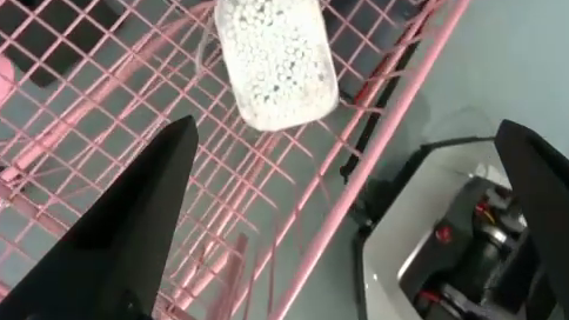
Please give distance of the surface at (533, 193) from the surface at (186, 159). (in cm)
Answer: About 10.5 centimetres, straight-line.
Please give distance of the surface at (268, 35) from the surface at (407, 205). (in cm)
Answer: About 53.8 centimetres, straight-line.
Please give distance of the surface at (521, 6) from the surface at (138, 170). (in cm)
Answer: About 77.3 centimetres, straight-line.
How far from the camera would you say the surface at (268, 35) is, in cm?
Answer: 22.1 centimetres.
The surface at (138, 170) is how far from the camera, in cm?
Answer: 10.8 centimetres, roughly.
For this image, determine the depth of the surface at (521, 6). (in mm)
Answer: 656 millimetres or so.
